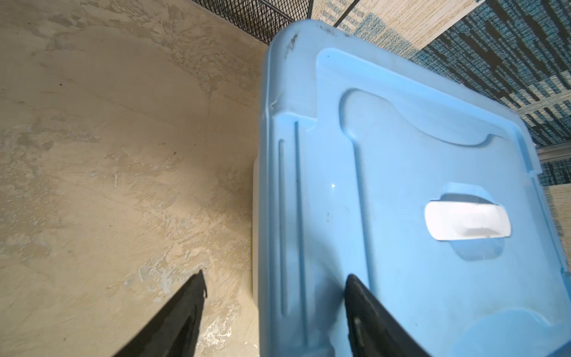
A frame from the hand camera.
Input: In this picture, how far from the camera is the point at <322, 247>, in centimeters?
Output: 9.7 cm
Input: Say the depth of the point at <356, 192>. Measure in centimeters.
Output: 11.7 cm
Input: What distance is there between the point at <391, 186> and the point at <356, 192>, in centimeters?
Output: 3.0 cm
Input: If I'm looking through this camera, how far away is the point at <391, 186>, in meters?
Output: 0.128 m
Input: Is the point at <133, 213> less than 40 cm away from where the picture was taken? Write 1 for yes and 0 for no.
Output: 1
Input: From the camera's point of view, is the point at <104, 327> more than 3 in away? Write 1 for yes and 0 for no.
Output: 1
